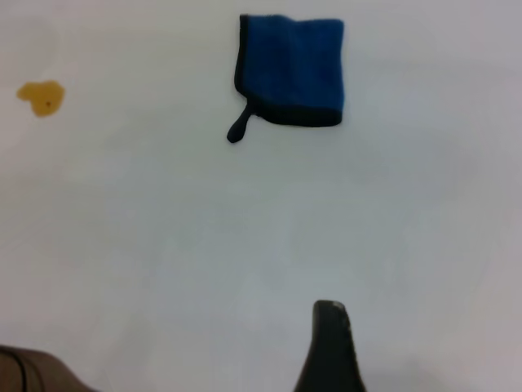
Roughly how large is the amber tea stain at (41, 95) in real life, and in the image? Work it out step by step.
Actual size ≈ 3.7 cm
Opposite edges: (31, 106), (56, 81)
Apparent size = √((56 − 31)² + (106 − 81)²) = 35 px
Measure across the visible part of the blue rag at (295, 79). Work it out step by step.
Actual size ≈ 10.9 cm
Opposite edges: (235, 78), (341, 81)
Apparent size = √((341 − 235)² + (81 − 78)²) = 106 px
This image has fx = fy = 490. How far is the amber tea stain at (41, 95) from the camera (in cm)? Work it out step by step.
Distance = focal length × actual size / apparent size = 490 × 3.7 / 35 = 51.8 cm
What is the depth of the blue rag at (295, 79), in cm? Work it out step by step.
Distance = focal length × actual size / apparent size = 490 × 10.9 / 106 = 50.4 cm
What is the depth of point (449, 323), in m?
0.430
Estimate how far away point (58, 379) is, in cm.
44.3
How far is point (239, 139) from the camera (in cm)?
50.1
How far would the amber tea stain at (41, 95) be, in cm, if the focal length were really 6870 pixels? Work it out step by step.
Distance = focal length × actual size / apparent size = 6870 × 3.7 / 35 = 726.3 cm
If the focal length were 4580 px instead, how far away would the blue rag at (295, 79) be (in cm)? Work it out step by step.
Distance = focal length × actual size / apparent size = 4580 × 10.9 / 106 = 471.0 cm
